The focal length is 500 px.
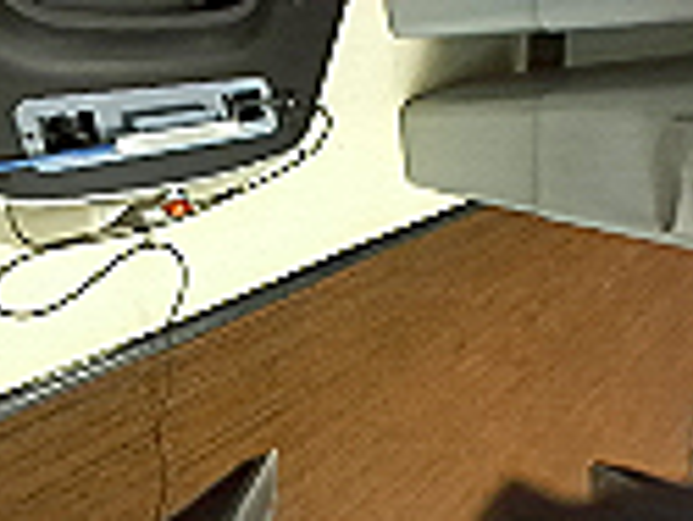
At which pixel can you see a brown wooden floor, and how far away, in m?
(440,357), 1.401 m

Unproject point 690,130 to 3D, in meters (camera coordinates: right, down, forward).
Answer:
(0.443, -0.168, 0.644)

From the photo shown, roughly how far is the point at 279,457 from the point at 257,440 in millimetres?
88

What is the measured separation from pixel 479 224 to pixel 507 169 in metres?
0.475

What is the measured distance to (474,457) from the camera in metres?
1.630

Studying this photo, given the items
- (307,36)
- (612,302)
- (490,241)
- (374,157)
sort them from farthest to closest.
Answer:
(612,302) > (490,241) > (374,157) > (307,36)

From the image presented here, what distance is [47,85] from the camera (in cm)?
39.0

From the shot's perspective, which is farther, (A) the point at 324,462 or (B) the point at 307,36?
(A) the point at 324,462

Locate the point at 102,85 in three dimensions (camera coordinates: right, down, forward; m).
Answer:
(-0.200, -0.144, 0.414)

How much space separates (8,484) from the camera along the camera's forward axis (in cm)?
76.5

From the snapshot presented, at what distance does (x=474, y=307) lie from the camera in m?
1.453

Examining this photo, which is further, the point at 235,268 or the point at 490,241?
the point at 490,241

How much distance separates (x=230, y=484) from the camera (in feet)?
0.372

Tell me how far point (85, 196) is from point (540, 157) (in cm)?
70.8

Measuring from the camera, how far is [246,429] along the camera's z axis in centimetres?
102.8

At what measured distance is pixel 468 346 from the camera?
148.0cm

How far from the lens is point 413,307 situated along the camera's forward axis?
1279 millimetres

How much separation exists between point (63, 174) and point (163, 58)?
0.131 meters
